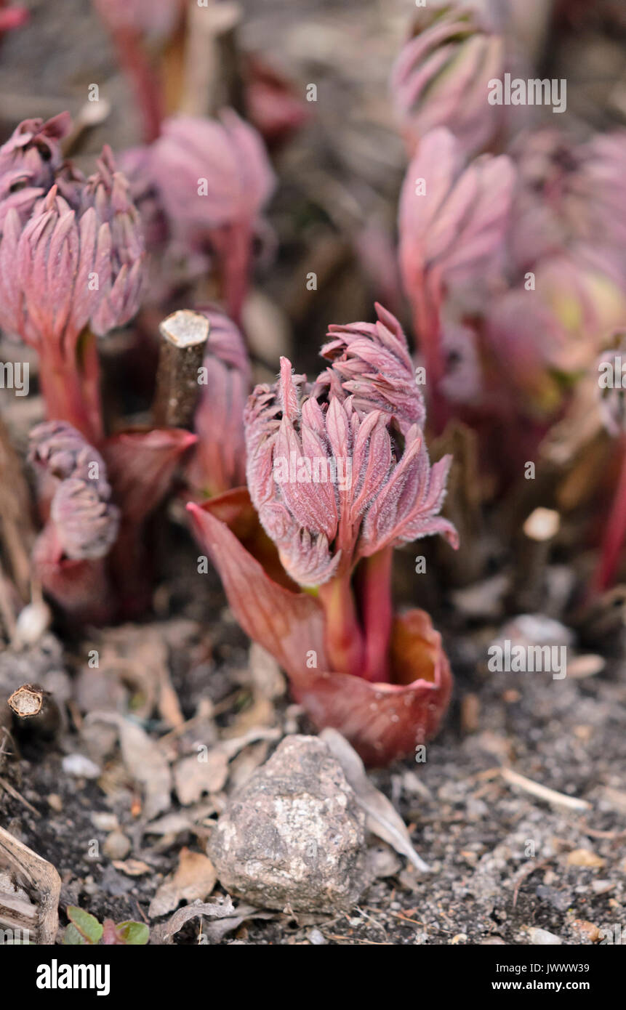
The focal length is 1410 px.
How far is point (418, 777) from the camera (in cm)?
32.3
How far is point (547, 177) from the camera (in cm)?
36.9
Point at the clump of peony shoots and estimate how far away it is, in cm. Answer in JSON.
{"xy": [338, 540], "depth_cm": 28.4}
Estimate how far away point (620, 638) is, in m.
0.358
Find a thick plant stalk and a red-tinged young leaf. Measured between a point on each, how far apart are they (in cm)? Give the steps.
Thick plant stalk: pixel (376, 612), depth ≈ 30.5 cm
Red-tinged young leaf: pixel (262, 599), depth ≈ 29.9 cm
Difference in the image plane ≈ 2.5 cm
Depth difference = 30.5 - 29.9 = 0.6 cm
Distance = √(difference in the image plane² + depth difference²) = √(2.5² + 0.6²) = 2.6 cm
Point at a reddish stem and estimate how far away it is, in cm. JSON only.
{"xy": [431, 346], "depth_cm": 33.8}
